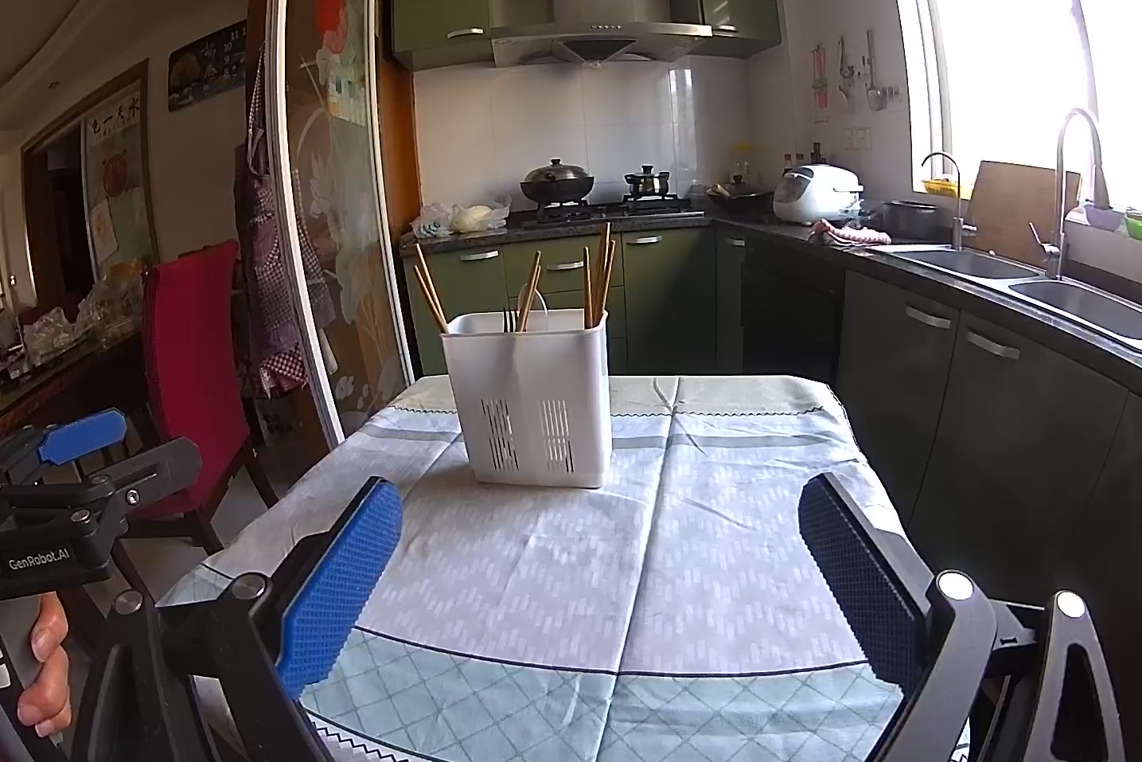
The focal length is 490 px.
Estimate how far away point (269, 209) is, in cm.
107.7
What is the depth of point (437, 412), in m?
0.623
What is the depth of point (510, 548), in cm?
37.8
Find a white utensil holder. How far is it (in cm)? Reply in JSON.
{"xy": [534, 400], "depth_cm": 41.9}
